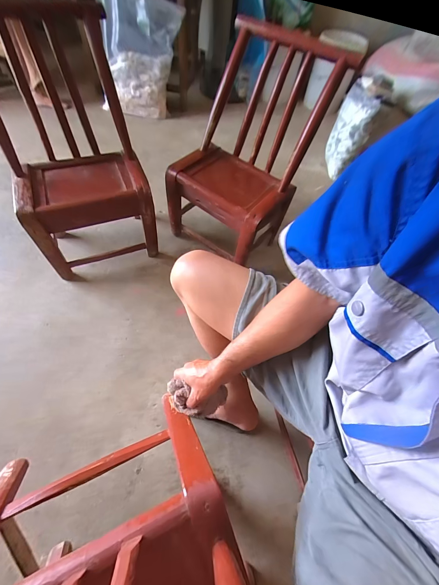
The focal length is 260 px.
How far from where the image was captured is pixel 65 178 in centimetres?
84.0

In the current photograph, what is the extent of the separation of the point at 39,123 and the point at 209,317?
2.821 feet

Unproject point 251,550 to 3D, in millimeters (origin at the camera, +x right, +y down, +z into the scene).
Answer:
(75, 611, 610)

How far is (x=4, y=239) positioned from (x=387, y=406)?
1.373 metres

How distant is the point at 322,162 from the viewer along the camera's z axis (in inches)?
59.40

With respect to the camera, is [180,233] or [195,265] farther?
[180,233]

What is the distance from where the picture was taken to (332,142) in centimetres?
141.4

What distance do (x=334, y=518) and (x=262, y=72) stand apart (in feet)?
3.388

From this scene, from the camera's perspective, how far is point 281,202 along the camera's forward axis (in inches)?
33.75

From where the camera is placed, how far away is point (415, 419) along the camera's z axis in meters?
0.264

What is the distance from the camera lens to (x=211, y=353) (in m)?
0.569

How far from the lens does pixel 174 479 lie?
2.205 feet

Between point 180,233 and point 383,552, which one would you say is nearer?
point 383,552

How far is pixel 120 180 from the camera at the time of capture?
33.73 inches

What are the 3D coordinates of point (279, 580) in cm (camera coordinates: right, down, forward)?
(13.5, 65.1, 58.4)

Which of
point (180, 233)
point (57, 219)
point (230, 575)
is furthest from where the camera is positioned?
point (180, 233)

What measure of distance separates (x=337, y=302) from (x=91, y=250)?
1038 mm

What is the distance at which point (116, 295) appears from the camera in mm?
919

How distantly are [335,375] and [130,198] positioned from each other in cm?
74.1

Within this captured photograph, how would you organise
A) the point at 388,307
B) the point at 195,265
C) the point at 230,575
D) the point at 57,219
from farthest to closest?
the point at 57,219 → the point at 195,265 → the point at 230,575 → the point at 388,307

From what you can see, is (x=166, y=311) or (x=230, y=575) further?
(x=166, y=311)

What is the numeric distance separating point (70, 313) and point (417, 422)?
94.2 centimetres

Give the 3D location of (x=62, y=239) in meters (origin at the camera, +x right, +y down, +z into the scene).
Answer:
(-0.646, -0.220, 1.061)
